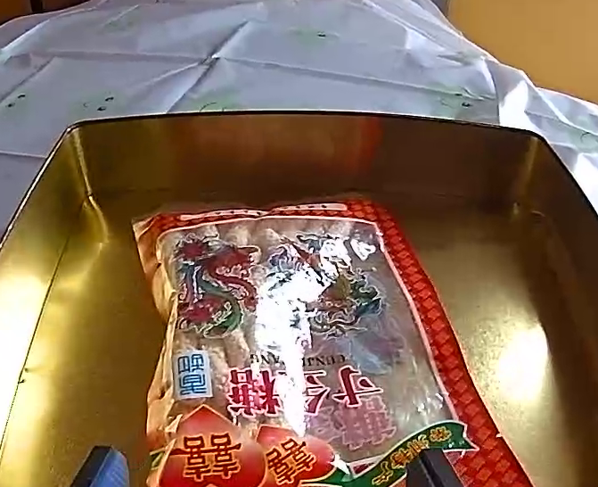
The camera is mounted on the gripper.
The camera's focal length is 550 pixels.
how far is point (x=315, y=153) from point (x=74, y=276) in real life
0.150 m.
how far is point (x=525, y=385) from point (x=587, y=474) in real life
0.052 m.
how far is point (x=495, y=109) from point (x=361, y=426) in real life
0.292 m.
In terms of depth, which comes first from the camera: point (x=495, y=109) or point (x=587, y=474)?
Point (x=587, y=474).
